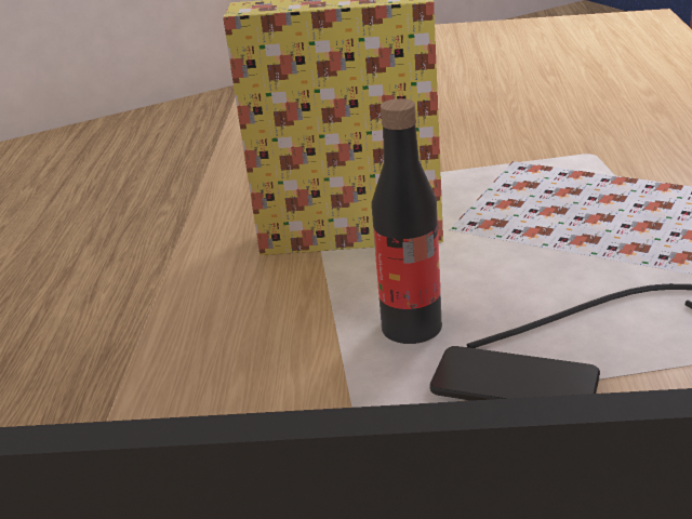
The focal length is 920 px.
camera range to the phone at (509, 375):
81.0 cm
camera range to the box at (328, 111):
97.2 cm
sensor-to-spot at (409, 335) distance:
87.6 cm
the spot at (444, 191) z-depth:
116.3 cm
